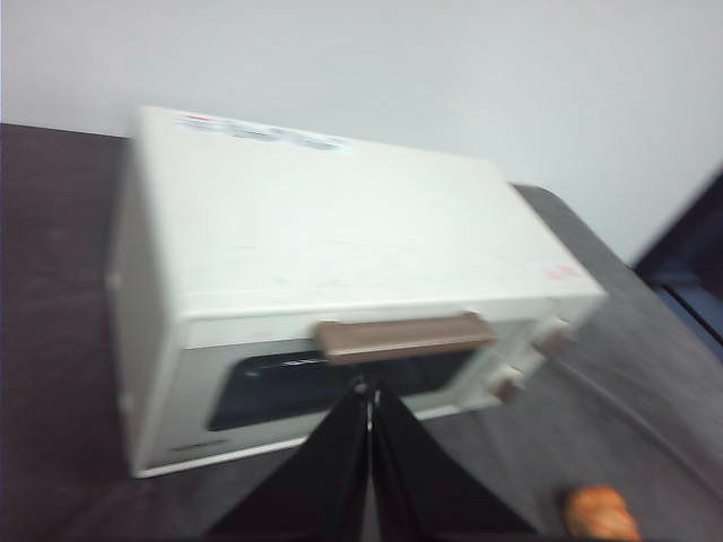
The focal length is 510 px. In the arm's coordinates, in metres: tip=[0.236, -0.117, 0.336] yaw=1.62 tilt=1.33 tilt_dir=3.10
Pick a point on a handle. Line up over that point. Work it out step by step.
Handle: pixel (406, 337)
Where the gripper would land: below the image
Error right in the image ≈ 0.064 m
Error up in the image ≈ 0.160 m
Image right, in the arm's axes = (cos(yaw), sin(yaw)) = (cos(1.62), sin(1.62)) = (-0.049, 0.999)
Image up, in the arm's axes = (-sin(yaw), cos(yaw)) = (-0.999, -0.049)
Move = error right × image right + error up × image up = 0.064 × (-0.049, 0.999) + 0.160 × (-0.999, -0.049) = (-0.163, 0.056) m
New position = tip + move = (0.236, -0.117) + (-0.163, 0.056) = (0.073, -0.061) m
Length of the move = √((-0.163)² + 0.056²) = 0.172 m
Already lined up (within 0.02 m)? 0.172 ≥ 0.02, so no
